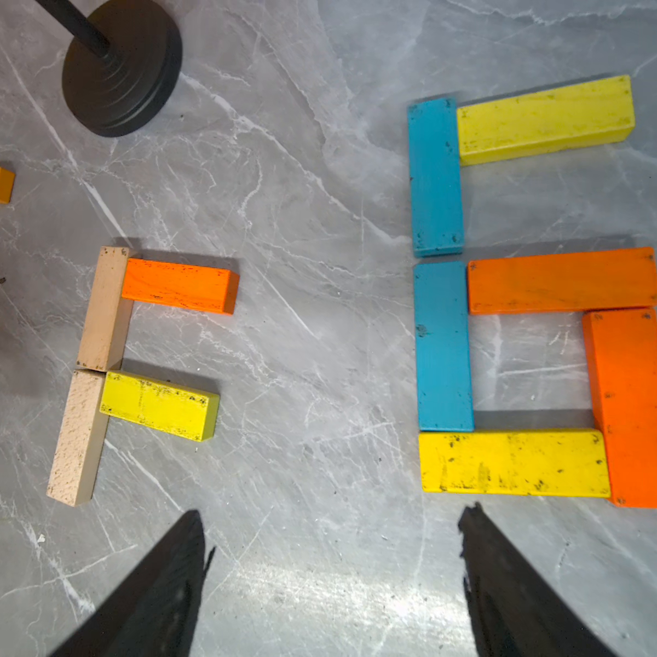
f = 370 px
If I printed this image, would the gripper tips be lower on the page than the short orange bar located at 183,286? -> Yes.
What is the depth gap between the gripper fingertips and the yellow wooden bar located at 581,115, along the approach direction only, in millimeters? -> The remaining forward travel before the fingers are even with the yellow wooden bar located at 581,115 is 171 mm.
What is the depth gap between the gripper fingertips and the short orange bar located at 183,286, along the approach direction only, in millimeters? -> The remaining forward travel before the fingers are even with the short orange bar located at 183,286 is 185 mm.
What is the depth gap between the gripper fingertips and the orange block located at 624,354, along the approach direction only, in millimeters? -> The remaining forward travel before the fingers are even with the orange block located at 624,354 is 99 mm.
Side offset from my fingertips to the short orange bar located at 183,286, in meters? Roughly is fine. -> The arm's lateral step to align the jaws with the short orange bar located at 183,286 is 0.11 m to the left.
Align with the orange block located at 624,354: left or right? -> To center on the orange block located at 624,354, the arm must translate right.
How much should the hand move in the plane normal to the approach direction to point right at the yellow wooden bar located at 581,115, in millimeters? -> The in-plane displacement from the gripper axis to the yellow wooden bar located at 581,115 amounts to 137 mm to the right and 92 mm up.
